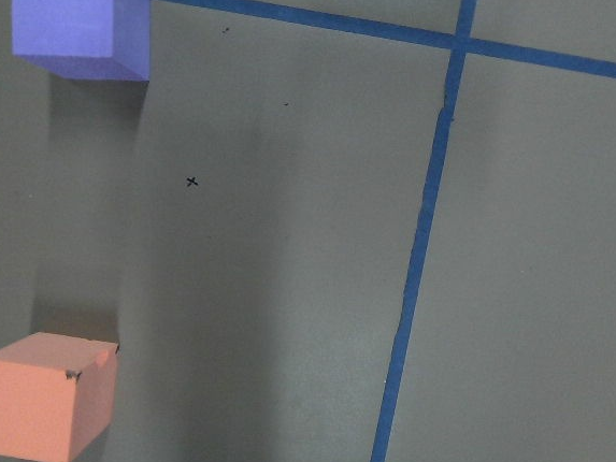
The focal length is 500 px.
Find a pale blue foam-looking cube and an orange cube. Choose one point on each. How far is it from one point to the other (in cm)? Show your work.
Pale blue foam-looking cube: pixel (77, 27), depth ≈ 28.4 cm
Orange cube: pixel (46, 387), depth ≈ 29.7 cm
Gap across the image ≈ 21.2 cm
Depth gap = 29.7 − 28.4 = 1.3 cm
Distance = √(gap across the image² + depth gap²) = √(21.2² + 1.3²) = 21.2 cm
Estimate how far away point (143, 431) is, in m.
0.36
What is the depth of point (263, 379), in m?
0.36
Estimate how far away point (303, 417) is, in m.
0.36
